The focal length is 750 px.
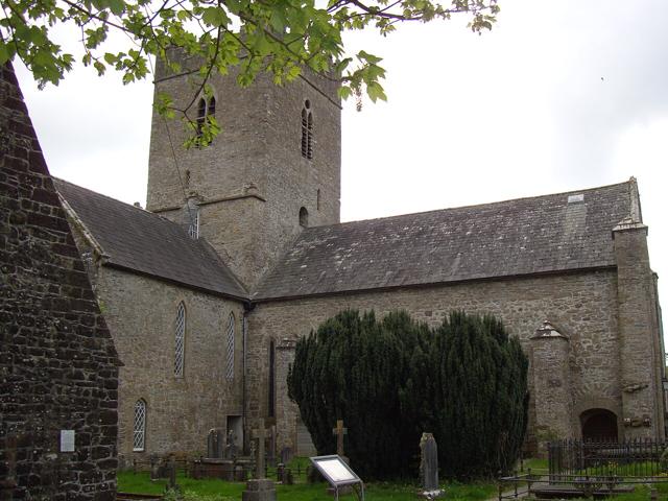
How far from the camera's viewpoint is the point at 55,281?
1035 centimetres

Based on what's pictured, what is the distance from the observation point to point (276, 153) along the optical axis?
1185 inches

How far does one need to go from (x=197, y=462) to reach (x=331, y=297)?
8.16m

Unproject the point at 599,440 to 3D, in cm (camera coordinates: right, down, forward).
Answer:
(768, 551, 2164)

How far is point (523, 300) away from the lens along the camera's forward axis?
22766 mm

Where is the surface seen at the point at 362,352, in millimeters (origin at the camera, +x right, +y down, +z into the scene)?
(666, 2361, 17359)

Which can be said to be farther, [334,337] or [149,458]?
[149,458]

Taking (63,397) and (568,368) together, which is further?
(568,368)

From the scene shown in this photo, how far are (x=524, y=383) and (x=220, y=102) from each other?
60.6ft

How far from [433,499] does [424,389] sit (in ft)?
9.66

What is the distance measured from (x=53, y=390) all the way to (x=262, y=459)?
4.80 meters

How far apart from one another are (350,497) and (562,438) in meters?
7.92

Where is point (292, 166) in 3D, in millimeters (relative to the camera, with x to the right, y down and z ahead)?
(-1712, -3489, 31062)

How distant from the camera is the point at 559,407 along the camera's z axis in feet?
67.4

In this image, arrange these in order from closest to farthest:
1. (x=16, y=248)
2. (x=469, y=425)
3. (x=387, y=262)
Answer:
(x=16, y=248) → (x=469, y=425) → (x=387, y=262)

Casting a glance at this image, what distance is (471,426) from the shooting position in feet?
53.2

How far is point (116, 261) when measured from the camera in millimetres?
21219

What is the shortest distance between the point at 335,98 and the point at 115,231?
14.7m

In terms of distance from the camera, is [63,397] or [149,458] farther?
[149,458]

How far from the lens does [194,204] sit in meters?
30.1

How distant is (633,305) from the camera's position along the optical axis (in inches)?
830

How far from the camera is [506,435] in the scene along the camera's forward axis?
54.8 ft

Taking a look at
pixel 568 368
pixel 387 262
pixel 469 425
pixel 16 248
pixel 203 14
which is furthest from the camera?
pixel 387 262
